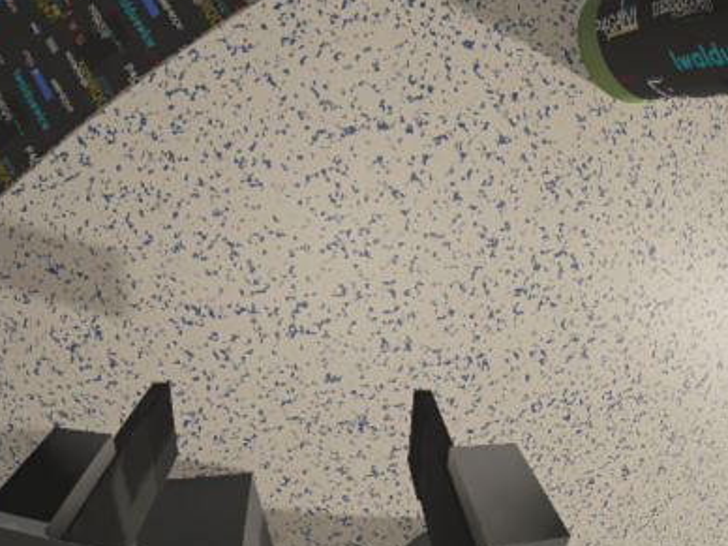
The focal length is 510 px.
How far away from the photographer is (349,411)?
0.203m

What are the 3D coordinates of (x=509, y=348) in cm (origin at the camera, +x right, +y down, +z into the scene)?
(6.0, 3.1, 20.4)

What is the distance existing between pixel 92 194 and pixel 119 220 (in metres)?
0.015

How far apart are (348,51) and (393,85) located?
0.066ft

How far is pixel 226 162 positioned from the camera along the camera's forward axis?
17.4 cm

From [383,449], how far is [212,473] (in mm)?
74

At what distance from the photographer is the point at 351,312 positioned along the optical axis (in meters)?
0.193

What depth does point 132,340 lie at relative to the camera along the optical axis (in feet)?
0.608

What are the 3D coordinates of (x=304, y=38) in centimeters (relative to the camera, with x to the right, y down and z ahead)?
(-2.0, -8.3, 16.7)

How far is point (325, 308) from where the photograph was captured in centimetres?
19.1

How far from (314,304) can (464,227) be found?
6.3 centimetres

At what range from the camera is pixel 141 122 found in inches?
6.57

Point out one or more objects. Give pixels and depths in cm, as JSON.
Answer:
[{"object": "cube", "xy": [209, 522], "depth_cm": 17.2}]

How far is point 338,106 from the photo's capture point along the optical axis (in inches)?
6.85

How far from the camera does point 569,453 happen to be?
0.729ft
